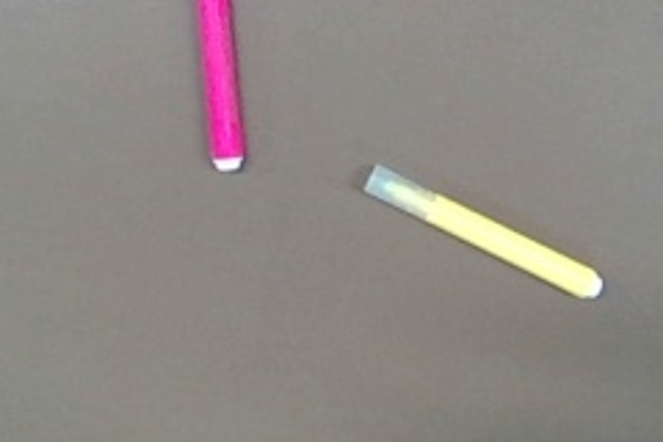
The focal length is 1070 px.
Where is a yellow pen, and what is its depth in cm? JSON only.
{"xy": [482, 236], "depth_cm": 55.2}
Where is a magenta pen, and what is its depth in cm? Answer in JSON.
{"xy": [216, 40], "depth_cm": 54.4}
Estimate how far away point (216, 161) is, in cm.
54.7
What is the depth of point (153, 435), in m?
0.572
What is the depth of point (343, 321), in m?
0.564
